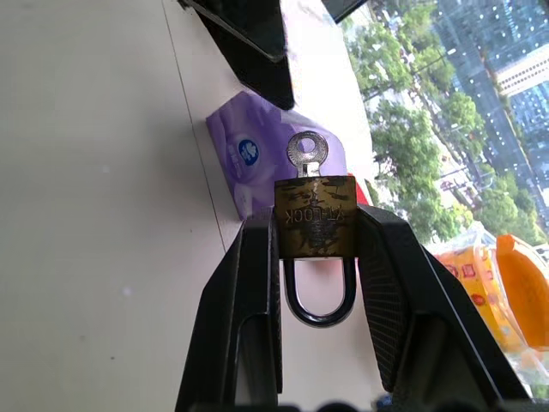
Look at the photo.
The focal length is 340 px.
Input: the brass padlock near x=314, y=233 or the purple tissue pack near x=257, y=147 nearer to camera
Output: the brass padlock
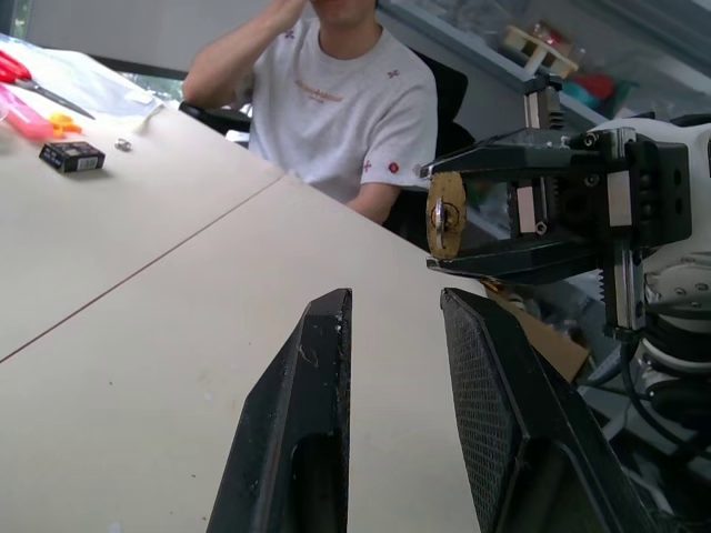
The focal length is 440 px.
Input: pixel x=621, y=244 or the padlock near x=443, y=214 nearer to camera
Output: the padlock near x=443, y=214
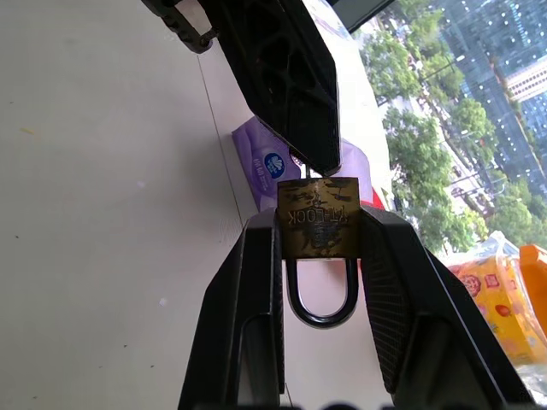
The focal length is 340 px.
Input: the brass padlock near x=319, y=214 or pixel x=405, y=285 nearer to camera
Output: pixel x=405, y=285
